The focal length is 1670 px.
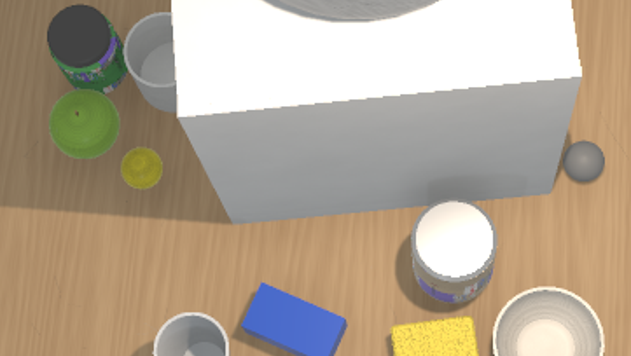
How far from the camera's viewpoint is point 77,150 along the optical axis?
1.55 m

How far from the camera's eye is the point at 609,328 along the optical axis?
152.3cm

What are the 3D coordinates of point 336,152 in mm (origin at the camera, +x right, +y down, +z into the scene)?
(17, -21, 1361)

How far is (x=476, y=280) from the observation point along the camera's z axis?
1454 millimetres

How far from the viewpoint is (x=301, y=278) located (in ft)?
5.10

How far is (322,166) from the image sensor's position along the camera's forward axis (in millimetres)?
1399

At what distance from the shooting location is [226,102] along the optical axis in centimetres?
123.3

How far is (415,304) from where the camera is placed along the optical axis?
1.54m

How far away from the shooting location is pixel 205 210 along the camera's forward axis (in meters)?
1.58

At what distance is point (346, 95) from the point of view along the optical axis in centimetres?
122.8
